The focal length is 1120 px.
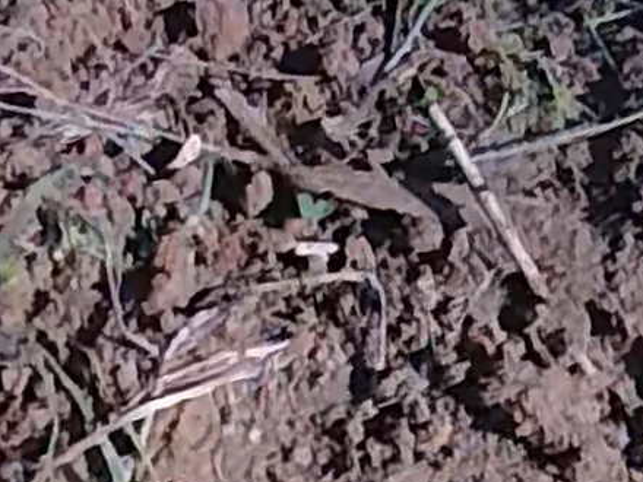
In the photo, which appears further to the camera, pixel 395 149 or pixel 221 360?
pixel 395 149

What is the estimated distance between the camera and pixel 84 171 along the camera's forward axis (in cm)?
50.6

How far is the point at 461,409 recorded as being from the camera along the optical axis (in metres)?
0.470

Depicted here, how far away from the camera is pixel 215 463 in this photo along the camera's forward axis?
45.2 cm

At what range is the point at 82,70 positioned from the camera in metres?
0.547

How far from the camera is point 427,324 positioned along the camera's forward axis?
0.483 metres

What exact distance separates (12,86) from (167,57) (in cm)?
7.9

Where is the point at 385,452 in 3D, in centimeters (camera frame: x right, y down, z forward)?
(2.6, 8.5, 45.8)

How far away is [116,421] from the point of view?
437 millimetres

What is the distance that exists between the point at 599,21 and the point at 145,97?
0.248 metres

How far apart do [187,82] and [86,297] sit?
129 mm

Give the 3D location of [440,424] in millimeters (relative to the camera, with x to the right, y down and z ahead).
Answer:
(49, 74, 464)

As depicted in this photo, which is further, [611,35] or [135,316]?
[611,35]

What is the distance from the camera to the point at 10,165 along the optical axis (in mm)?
490

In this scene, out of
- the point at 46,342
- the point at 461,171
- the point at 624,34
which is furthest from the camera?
the point at 624,34

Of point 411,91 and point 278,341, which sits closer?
point 278,341

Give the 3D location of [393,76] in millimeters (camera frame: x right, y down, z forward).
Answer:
(37, -85, 575)

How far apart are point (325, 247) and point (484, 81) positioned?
12.8 centimetres

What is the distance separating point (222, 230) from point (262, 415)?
102mm

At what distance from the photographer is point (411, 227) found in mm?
522

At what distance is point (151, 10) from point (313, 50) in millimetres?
87

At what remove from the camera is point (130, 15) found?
56.9cm

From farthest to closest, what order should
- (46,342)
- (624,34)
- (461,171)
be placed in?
(624,34) > (461,171) > (46,342)
